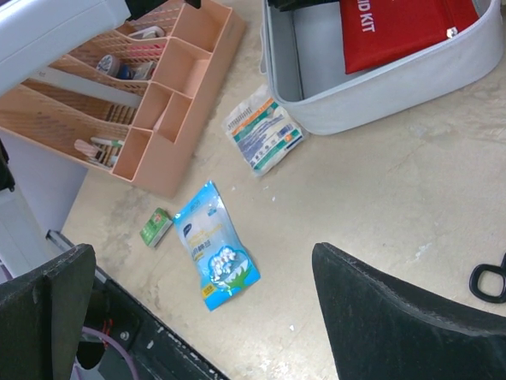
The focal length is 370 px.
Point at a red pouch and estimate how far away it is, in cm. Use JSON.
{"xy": [392, 27], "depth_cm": 42.3}
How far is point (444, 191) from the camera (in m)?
0.370
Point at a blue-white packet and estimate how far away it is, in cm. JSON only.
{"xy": [206, 231], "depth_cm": 53.8}
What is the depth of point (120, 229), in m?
0.690
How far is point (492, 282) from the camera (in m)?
0.325
